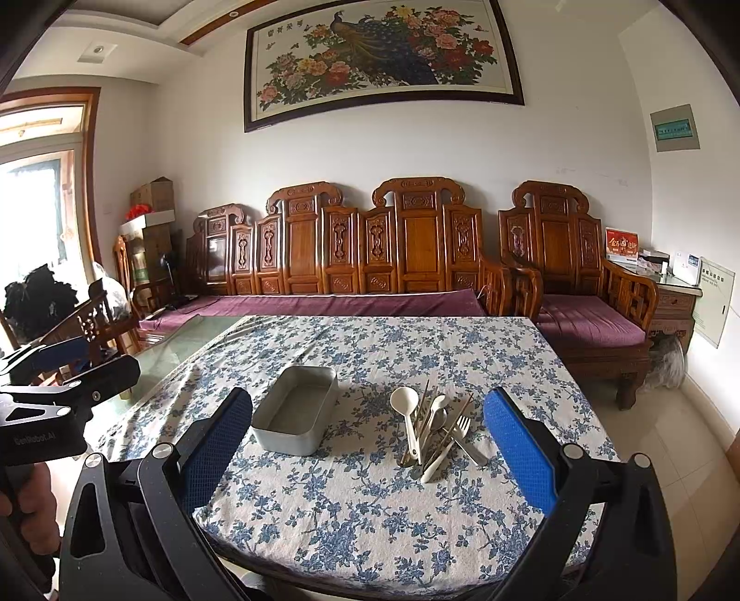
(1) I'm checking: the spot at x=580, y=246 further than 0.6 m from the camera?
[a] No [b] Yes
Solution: b
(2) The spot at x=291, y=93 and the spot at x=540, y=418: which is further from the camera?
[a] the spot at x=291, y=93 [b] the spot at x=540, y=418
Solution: a
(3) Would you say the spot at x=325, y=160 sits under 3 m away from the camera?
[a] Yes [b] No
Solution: a
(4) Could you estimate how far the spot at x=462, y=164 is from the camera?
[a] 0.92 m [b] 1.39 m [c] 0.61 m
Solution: b
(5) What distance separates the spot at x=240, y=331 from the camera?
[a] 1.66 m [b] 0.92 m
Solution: b
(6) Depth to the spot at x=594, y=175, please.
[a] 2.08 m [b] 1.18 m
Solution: b
